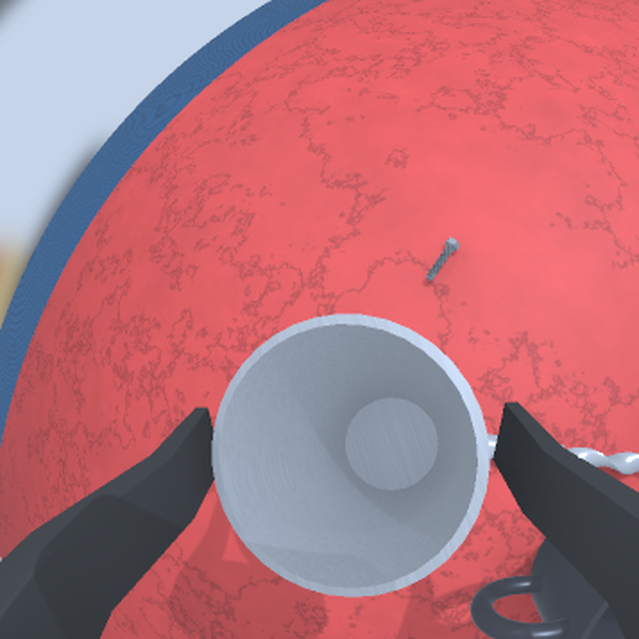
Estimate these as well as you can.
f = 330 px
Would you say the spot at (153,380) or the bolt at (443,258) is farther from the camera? the spot at (153,380)
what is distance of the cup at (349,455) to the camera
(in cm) 16.7 centimetres
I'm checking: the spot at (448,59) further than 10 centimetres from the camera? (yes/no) yes
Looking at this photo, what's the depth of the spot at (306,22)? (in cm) 39.6 centimetres
